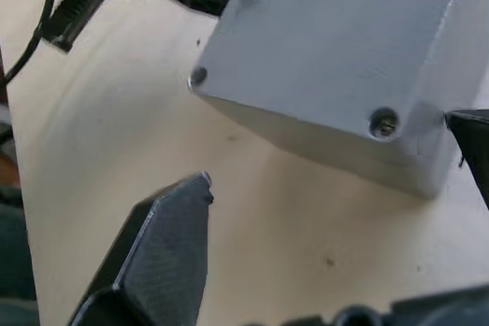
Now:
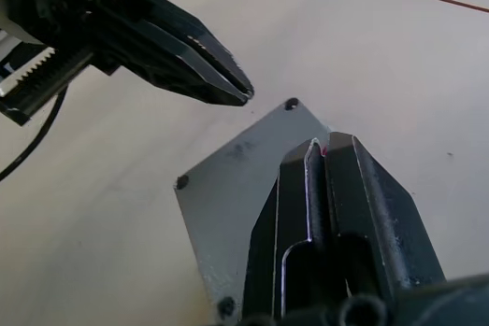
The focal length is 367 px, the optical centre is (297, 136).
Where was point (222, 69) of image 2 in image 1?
moved
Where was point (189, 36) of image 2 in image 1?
moved
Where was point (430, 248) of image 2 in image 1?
on the gripper
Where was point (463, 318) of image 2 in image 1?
on the gripper
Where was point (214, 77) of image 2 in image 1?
moved
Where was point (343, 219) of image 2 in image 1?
on the gripper
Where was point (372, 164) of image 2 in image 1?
on the gripper
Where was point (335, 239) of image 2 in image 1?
on the gripper
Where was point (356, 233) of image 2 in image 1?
on the gripper
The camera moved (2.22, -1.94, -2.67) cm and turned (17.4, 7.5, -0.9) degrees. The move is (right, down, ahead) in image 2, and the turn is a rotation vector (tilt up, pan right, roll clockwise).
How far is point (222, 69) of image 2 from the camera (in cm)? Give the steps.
Match in image 1: it moved, so can't triangulate
Depth by eye ≈ 14.5 cm
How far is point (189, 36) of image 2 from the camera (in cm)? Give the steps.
Match in image 1: it moved, so can't triangulate
Depth by eye ≈ 14.1 cm
